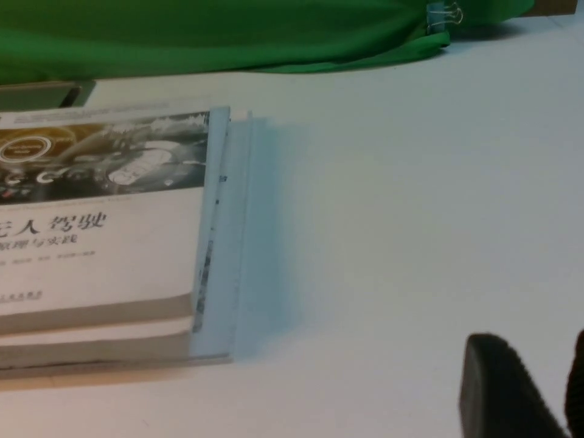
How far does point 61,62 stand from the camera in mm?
541

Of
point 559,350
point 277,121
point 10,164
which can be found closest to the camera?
point 559,350

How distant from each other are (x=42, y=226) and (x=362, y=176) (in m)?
0.202

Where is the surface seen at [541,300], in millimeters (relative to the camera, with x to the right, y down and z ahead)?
(130, 42, 278)

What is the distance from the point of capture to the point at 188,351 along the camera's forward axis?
0.262 m

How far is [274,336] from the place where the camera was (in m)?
0.279

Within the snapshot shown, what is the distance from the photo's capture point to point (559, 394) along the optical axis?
0.769 feet

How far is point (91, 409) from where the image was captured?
0.258m

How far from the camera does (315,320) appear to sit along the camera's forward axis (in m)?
0.284

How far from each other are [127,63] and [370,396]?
1.378 feet

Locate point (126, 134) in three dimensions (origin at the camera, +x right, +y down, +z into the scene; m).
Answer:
(-0.109, -0.056, 0.377)

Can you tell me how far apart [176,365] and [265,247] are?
9.3 cm

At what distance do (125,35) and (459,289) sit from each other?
40.1cm

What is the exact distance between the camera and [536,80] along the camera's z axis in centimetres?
47.9

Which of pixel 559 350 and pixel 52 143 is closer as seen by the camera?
pixel 559 350

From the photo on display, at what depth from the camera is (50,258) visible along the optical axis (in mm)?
279

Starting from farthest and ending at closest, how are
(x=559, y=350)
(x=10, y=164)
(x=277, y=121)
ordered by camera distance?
(x=277, y=121) > (x=10, y=164) > (x=559, y=350)

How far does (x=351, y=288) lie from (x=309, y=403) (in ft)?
0.245

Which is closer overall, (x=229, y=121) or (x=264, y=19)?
(x=229, y=121)

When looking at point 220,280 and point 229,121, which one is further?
point 229,121

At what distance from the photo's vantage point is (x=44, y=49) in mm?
532

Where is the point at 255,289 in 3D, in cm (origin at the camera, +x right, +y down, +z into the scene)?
(-2.0, 3.9, 30.7)

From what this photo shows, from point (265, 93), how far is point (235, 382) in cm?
31.7
